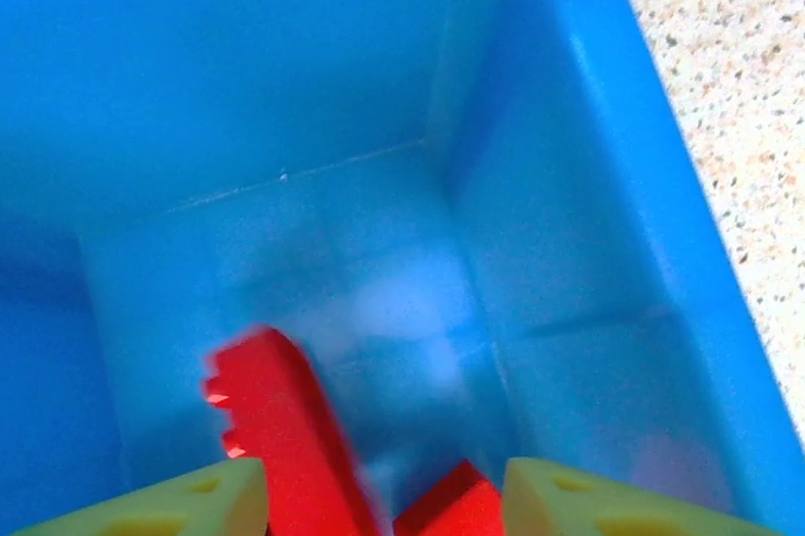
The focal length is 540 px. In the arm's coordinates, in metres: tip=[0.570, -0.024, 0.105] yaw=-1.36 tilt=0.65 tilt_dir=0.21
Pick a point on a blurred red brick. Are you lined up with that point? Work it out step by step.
Blurred red brick: pixel (292, 459)
Where the gripper would land if lowered straight down: (383, 439)
Gap right in the image: about -0.024 m
Gap up in the image: about -0.001 m
Image right, in the arm's axes = (cos(yaw), sin(yaw)) = (cos(-1.36), sin(-1.36)) = (0.209, -0.978)
Image up, in the arm's axes = (-sin(yaw), cos(yaw)) = (0.978, 0.209)
Move = gap right * image right + gap up * image up = -0.024 * (0.209, -0.978) + (-0.001) * (0.978, 0.209) = (-0.006, 0.023) m
Target = tip + move = (0.570, -0.024) + (-0.006, 0.023) = (0.564, -0.001) m
Length of the move = sqrt((-0.006)^2 + 0.023^2) = 0.024 m
Lined up (within 0.02 m)? 0.024 >= 0.02, so no
